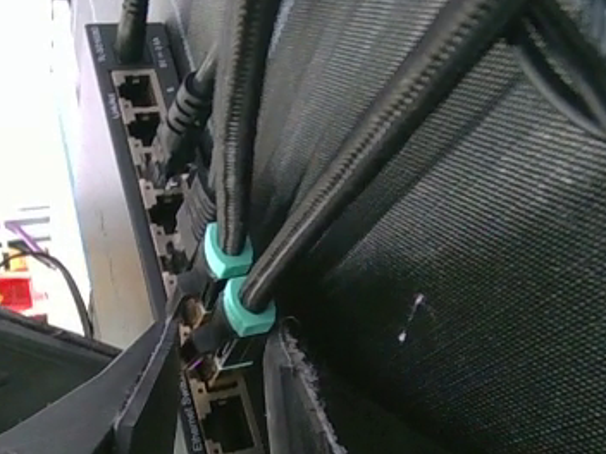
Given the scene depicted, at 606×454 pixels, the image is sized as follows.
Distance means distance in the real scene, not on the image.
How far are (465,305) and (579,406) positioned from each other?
0.021m

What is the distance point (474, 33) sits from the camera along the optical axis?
71 millimetres

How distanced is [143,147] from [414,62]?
124mm

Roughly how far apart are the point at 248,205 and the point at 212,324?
2.9 centimetres

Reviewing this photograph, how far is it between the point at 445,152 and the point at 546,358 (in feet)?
0.098

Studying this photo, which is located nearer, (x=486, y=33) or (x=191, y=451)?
(x=486, y=33)

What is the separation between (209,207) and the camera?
0.147m

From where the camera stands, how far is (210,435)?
0.473 ft

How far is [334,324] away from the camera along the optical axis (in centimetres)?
13.0

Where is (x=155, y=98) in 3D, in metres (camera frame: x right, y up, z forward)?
(-0.043, 0.038, 0.196)

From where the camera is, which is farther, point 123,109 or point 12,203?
point 12,203

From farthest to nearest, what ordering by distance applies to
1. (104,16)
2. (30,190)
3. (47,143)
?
(30,190)
(47,143)
(104,16)

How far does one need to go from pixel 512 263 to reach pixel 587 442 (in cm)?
2.2

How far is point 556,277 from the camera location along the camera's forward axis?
78mm

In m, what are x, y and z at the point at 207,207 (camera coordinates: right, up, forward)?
(-0.021, 0.004, 0.148)

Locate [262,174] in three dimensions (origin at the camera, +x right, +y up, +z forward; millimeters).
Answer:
(-10, 12, 154)

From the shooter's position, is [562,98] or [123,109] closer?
[562,98]

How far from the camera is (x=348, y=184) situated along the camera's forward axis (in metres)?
0.095

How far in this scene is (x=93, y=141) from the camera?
21.8cm

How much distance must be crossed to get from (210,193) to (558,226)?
8.7cm

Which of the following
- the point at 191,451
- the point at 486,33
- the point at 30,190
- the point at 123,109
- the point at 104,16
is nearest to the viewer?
the point at 486,33

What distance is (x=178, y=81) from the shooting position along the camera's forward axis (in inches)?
7.86

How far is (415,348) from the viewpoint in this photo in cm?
10.6
